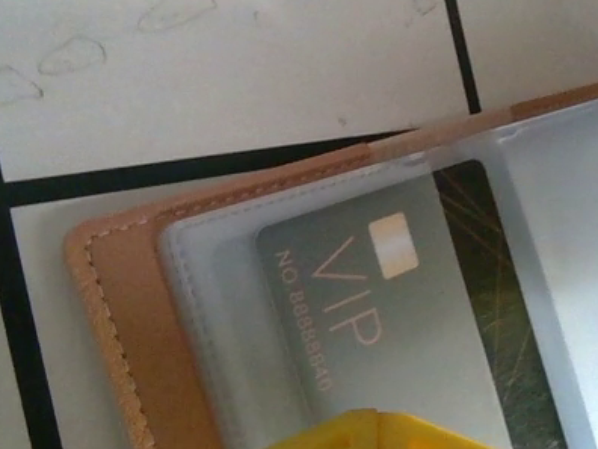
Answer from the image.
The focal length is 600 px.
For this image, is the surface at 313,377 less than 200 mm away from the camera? yes
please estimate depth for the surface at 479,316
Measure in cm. 12 cm.
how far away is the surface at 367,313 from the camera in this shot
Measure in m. The surface at 367,313 sits about 0.11 m away.
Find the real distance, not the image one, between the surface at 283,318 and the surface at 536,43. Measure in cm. Close to 10 cm.
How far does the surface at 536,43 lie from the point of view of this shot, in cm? The camera is 15 cm from the surface at 536,43.
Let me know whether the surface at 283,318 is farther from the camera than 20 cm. no
